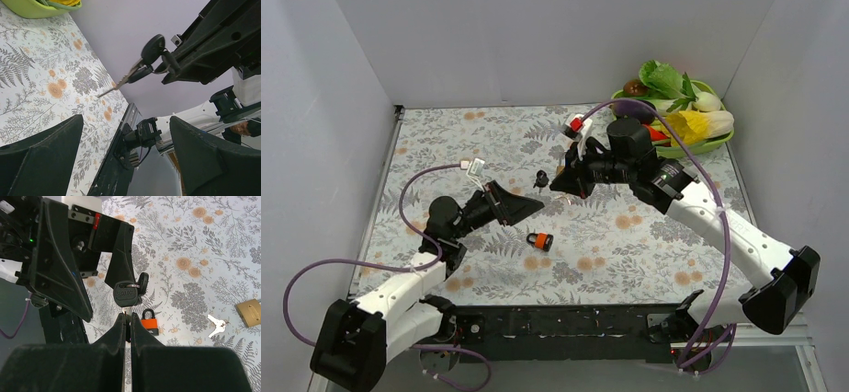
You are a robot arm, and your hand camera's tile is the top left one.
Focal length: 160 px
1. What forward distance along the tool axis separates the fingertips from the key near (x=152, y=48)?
0.8 inches
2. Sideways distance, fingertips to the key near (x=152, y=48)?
Right by 0.8 inches
